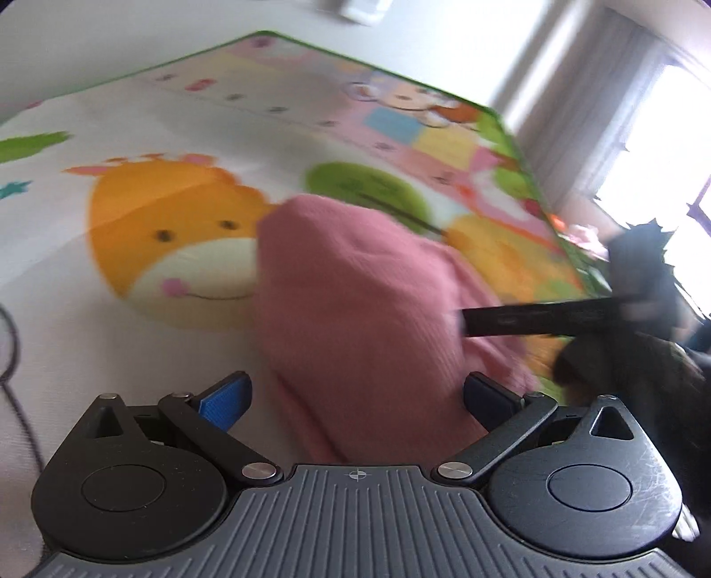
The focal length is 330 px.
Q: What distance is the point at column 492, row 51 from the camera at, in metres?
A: around 1.143 metres
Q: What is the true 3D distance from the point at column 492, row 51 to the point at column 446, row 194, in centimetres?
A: around 130.2 centimetres
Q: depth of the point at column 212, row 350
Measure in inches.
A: around 6.9 inches
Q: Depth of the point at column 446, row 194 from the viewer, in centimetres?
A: around 44.7 centimetres
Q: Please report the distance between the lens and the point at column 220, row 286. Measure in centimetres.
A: around 21.2 centimetres
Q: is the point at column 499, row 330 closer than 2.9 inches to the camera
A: no
